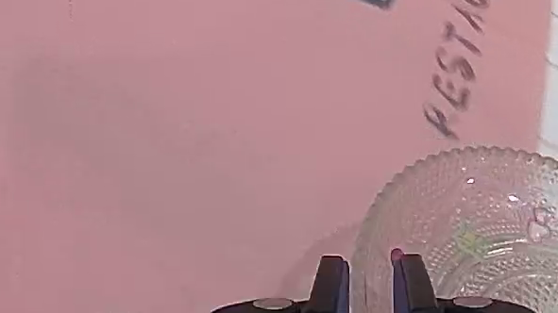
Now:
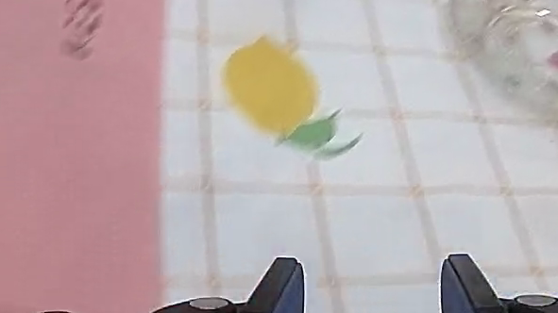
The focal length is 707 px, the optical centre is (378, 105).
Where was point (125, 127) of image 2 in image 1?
hidden
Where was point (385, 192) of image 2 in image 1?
out of view
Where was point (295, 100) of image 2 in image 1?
out of view
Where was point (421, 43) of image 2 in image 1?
out of view
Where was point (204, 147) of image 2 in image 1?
out of view
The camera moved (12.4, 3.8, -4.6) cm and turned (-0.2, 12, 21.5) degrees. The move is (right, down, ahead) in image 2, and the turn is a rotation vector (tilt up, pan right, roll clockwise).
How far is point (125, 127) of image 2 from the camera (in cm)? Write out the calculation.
Same point in image 1: hidden, so can't triangulate
Estimated depth ≈ 31.9 cm
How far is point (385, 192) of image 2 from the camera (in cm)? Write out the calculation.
Same point in image 1: out of view, so can't triangulate
Estimated depth ≈ 33.8 cm
